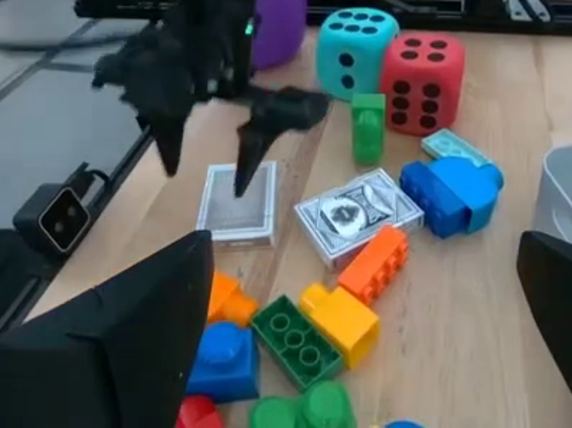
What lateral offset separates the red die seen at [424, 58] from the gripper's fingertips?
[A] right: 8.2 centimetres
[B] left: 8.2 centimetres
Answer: A
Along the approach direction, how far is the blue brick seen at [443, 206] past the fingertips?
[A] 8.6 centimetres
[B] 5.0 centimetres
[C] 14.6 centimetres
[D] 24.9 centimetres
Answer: D
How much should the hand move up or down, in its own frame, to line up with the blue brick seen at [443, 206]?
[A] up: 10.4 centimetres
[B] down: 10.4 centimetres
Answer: B
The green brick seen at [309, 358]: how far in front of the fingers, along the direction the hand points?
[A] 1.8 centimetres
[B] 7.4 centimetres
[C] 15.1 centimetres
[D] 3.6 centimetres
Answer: C
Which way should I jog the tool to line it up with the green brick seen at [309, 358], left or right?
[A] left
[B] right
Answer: A
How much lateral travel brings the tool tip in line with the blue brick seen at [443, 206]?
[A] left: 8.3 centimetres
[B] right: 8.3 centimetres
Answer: B
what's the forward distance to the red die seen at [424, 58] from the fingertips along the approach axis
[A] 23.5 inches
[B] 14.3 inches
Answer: B
